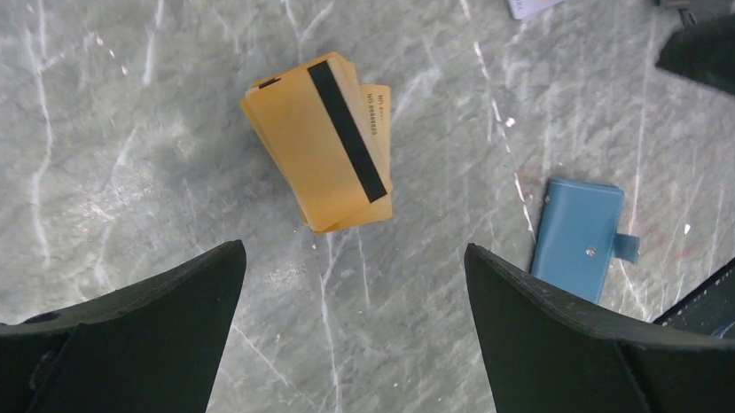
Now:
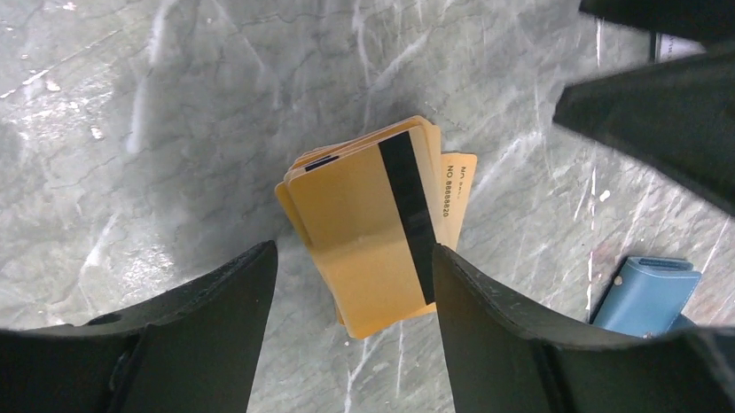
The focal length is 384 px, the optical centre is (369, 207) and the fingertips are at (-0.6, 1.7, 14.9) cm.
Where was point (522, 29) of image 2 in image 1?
out of view
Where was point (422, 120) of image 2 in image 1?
[337, 56]
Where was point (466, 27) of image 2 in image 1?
out of view
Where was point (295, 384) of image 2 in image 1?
[276, 283]
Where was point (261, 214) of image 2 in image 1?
[235, 129]
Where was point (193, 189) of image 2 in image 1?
[186, 110]
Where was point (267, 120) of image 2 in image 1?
[232, 61]
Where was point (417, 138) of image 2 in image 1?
[334, 66]
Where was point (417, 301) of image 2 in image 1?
[361, 199]
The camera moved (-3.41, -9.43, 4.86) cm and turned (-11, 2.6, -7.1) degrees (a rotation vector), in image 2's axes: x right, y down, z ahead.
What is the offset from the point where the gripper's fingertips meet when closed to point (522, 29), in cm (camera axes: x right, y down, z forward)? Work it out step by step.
In image 1: out of view, so can't triangulate
Estimated depth: about 15.5 cm
Right of the camera = (x - centre x) * depth / focal length = (522 - 369) * 15.5 / 384 = 6.2 cm
Down from the camera = (y - centre y) * depth / focal length = (29 - 207) * 15.5 / 384 = -7.2 cm
Offset = (right, down, depth) - fingertips = (6.2, -7.2, 15.5) - (-0.6, 1.7, 14.9) = (6.8, -8.9, 0.6) cm
Would the fingertips close on that exact spot? no
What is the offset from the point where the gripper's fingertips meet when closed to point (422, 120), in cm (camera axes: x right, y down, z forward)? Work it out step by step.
In image 1: (337, 56)
Lens distortion: small
Corrected for the turn = (337, 56) rotated by (11, -2.6, 7.1) degrees = (341, -42)
Shift in y = -42 - 120 = -162 px
Pixels from centre = -42 - 207 = -249 px
Depth = (focal length * move down - pixels from centre * move ahead) / shift = (384 * (-9.43) - (-249) * 4.86) / (-162) = (-3621.12 - (-1210.14)) / (-162) = -2410.98 / (-162) = 14.9 cm
Right of the camera = (x - centre x) * depth / focal length = (422 - 369) * 14.9 / 384 = 2.1 cm
Down from the camera = (y - centre y) * depth / focal length = (120 - 207) * 14.9 / 384 = -3.4 cm
Offset = (right, down, depth) - fingertips = (2.1, -3.4, 14.9) - (-0.6, 1.7, 14.9) = (2.7, -5.1, 0.0) cm
Would the fingertips close on that exact spot? no
